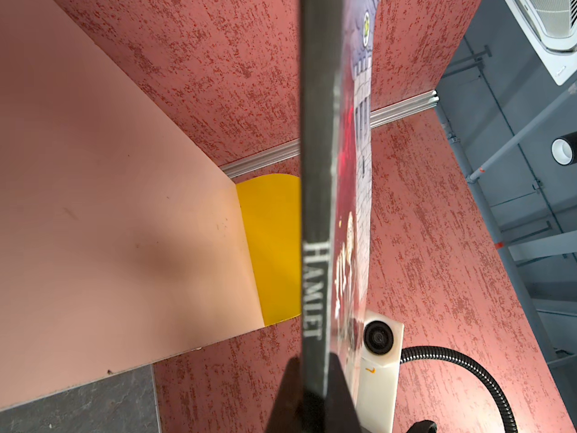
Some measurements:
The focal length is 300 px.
how far away is the spot at pixel (x=203, y=342) from the camera in this shot Approx. 255 mm
the spot at pixel (x=176, y=268) vs the spot at pixel (x=444, y=297), which is further away The spot at pixel (x=444, y=297)
What's the camera's distance to the spot at pixel (x=149, y=132)? Approx. 261 mm
Find the real distance, not the image one, between the spot at pixel (x=444, y=297) and the spot at pixel (x=176, y=268). Approx. 747 mm
Measure the spot at pixel (x=203, y=342) to the spot at pixel (x=149, y=132), straight line. Approx. 165 mm
